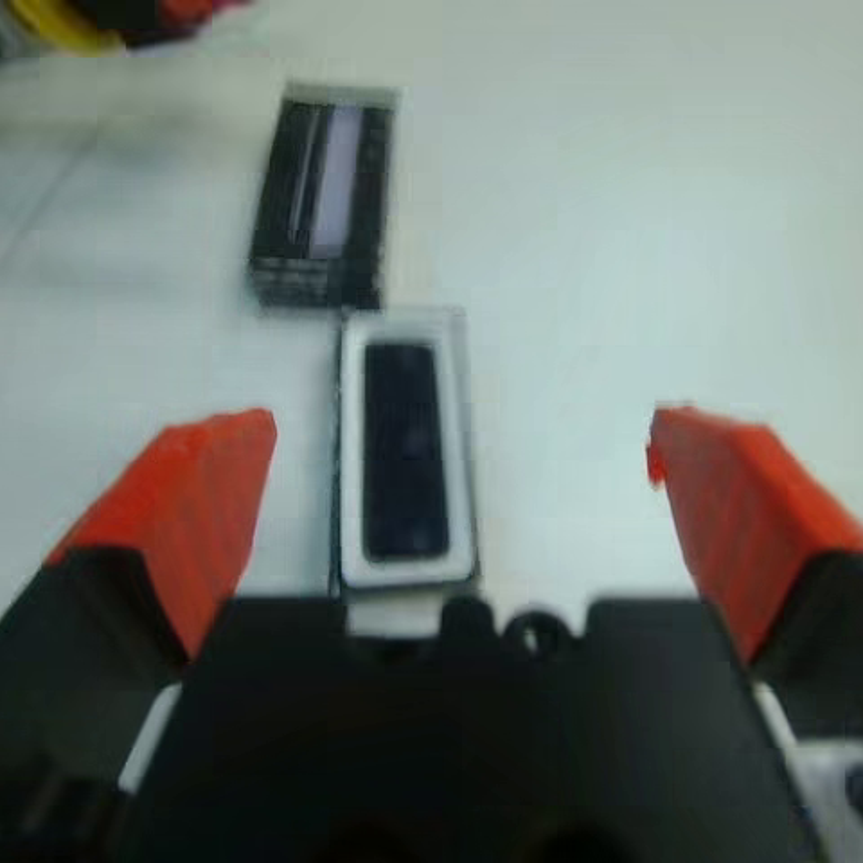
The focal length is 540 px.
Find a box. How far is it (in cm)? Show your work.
Location: (349, 471)
Edge pixels: (338, 449), (471, 449)
Span in the image = 471 - 338 = 133 px
Real span: about 4.6 cm
Depth = focal length * real span / span in the image = 540 * 4.6 / 133 = 18.7 cm
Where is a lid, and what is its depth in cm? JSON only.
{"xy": [326, 196], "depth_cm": 22.1}
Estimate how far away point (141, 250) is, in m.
0.234
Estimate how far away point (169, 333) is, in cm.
21.9
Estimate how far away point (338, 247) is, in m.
0.211
